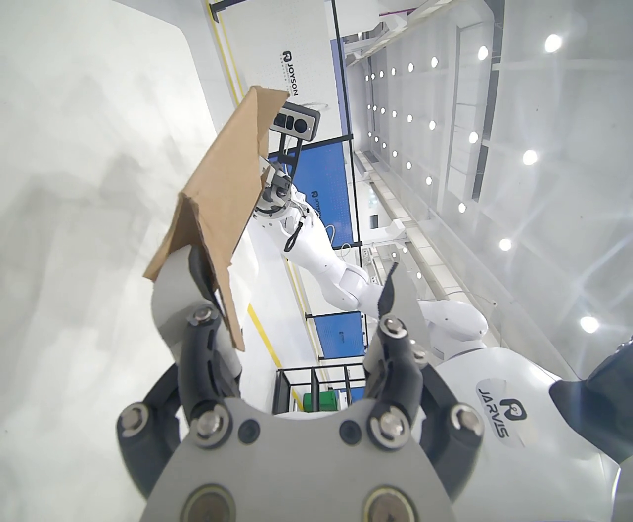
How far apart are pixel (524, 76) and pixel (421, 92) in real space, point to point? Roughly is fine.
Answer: Around 8 ft.
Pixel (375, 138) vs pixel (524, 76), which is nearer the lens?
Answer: Pixel (524, 76).
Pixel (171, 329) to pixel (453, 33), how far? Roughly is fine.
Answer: Around 19 ft.
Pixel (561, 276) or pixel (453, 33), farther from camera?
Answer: Pixel (453, 33).
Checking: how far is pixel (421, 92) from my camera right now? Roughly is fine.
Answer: Around 16 ft.
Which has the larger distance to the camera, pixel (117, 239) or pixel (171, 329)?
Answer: Pixel (117, 239).
